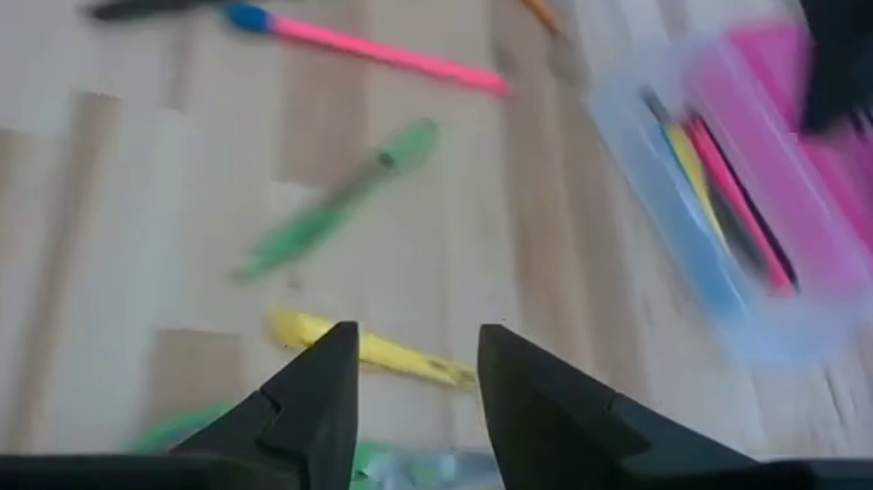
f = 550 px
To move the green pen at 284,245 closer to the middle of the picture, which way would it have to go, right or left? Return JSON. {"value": "right"}
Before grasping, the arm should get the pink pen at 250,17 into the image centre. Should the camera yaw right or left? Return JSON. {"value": "left"}
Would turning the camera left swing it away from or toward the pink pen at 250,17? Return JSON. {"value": "toward"}
